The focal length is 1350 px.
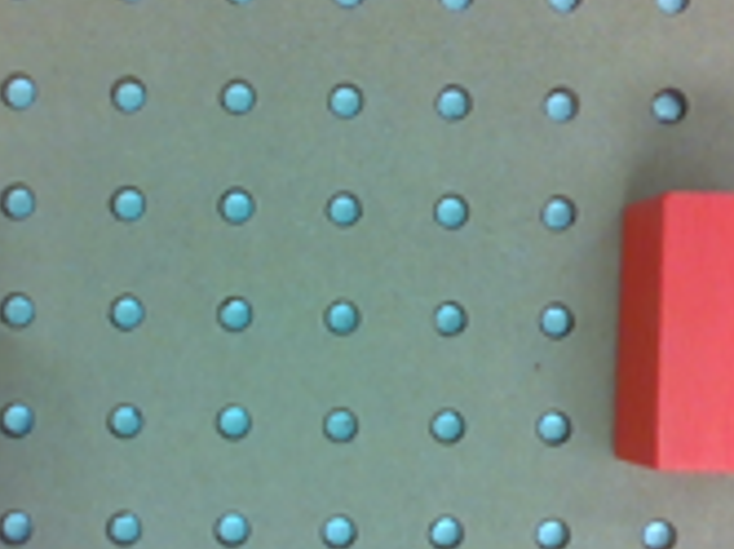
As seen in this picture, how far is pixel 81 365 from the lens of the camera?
312 mm

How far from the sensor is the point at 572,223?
32.5 cm

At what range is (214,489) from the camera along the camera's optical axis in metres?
0.31

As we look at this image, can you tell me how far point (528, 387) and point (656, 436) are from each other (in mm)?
37

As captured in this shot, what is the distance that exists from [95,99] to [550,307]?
0.385 ft

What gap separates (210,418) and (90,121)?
0.07 metres

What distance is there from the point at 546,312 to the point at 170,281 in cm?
8.9

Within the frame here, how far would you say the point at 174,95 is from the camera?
1.041 feet

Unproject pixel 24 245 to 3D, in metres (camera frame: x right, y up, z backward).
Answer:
(-0.080, 0.007, -0.312)

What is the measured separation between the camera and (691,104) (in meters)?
0.33

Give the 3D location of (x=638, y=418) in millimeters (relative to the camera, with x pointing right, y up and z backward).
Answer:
(61, -32, -307)

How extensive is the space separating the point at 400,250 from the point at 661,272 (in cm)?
6.0

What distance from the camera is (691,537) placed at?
32.5 cm

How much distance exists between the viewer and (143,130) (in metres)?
0.32

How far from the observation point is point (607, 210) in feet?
1.07

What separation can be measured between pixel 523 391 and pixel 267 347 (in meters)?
0.06

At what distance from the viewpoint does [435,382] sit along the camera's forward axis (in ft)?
1.05

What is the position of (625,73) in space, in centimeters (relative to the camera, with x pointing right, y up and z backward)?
(6.0, 4.7, -32.8)
